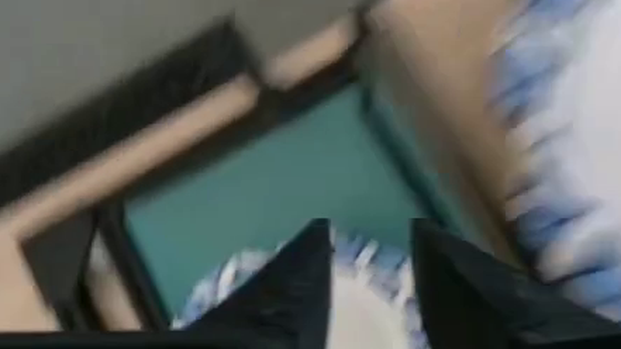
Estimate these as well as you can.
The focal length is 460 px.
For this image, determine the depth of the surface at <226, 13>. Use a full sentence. The distance between the camera and the surface at <226, 13> comes out to 116.1 cm.
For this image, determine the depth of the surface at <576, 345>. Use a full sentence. The distance between the camera and the surface at <576, 345> comes out to 4.6 cm.
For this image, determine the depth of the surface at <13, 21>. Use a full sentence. The distance between the camera and the surface at <13, 21> comes out to 125.5 cm.
